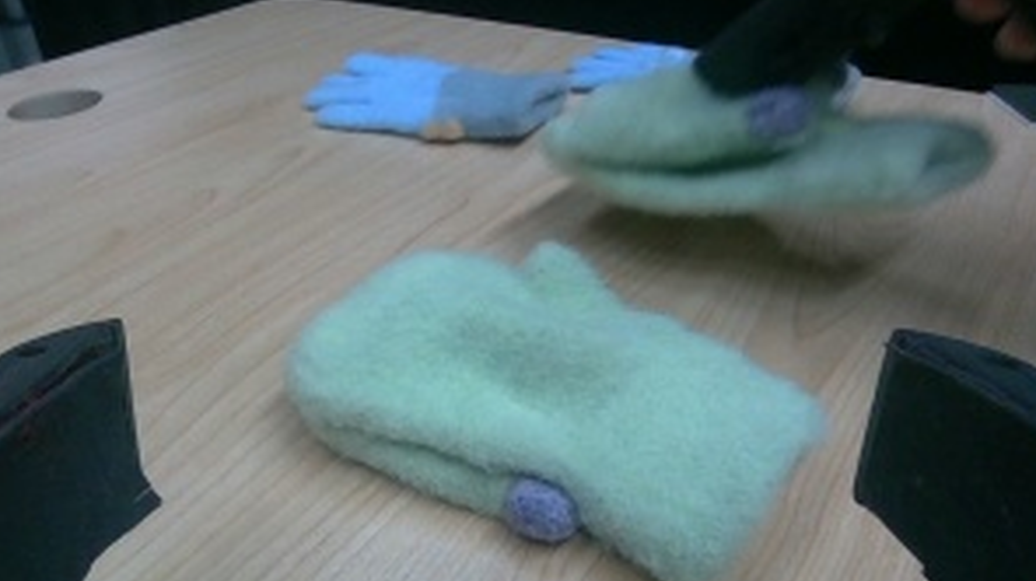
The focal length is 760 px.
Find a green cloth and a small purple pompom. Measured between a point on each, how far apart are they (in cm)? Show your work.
Green cloth: at (481, 372), depth ≈ 17.2 cm
Small purple pompom: at (544, 516), depth ≈ 15.3 cm
Gap in the image plane ≈ 3.0 cm
Depth gap = 17.2 - 15.3 = 1.9 cm
Distance = √(gap in the image plane² + depth gap²) = √(3.0² + 1.9²) = 3.6 cm
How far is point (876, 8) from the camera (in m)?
0.17
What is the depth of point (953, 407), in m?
0.08
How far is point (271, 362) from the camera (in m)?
0.21
